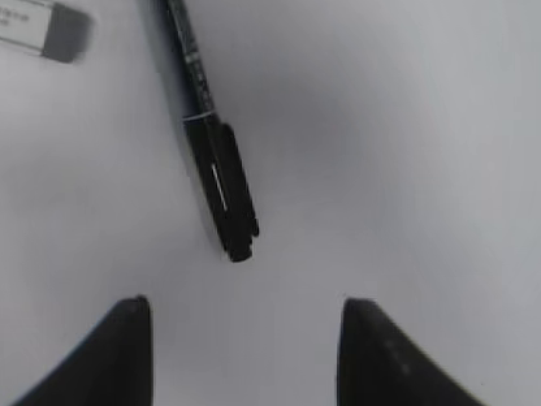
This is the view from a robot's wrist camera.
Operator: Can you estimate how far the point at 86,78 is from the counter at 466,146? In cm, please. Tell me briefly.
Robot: The estimated distance from the point at 86,78 to the counter at 466,146 is 12.9 cm.
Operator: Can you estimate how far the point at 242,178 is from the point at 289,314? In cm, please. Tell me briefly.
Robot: The estimated distance from the point at 242,178 to the point at 289,314 is 5.3 cm.
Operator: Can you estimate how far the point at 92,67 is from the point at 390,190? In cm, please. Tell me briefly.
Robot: The estimated distance from the point at 92,67 to the point at 390,190 is 10.7 cm.
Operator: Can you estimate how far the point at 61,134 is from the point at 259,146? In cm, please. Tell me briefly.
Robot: The estimated distance from the point at 61,134 to the point at 259,146 is 6.2 cm.
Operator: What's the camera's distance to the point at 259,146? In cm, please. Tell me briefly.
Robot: The point at 259,146 lies at roughly 20.6 cm from the camera.
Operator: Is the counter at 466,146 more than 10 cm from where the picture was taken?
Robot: Yes
